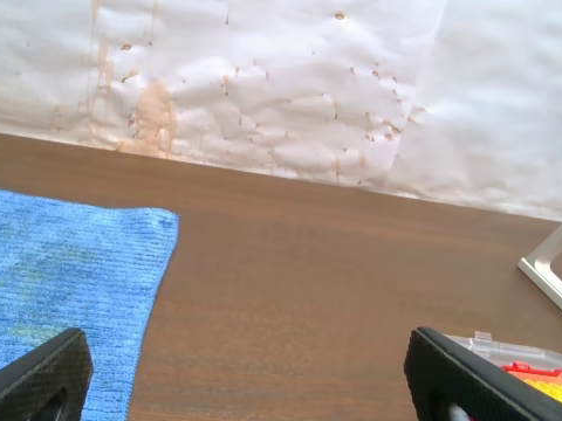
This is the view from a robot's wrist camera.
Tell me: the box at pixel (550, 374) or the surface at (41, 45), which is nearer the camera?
The box at pixel (550, 374) is closer.
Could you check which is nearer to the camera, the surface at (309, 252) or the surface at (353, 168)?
The surface at (309, 252) is closer.
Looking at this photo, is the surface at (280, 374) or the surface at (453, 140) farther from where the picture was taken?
The surface at (453, 140) is further.
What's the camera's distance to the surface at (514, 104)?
Approximately 0.627 meters.
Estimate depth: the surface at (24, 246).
Its depth is about 0.344 meters.
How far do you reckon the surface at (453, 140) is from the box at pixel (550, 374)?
It comes to 0.436 meters.
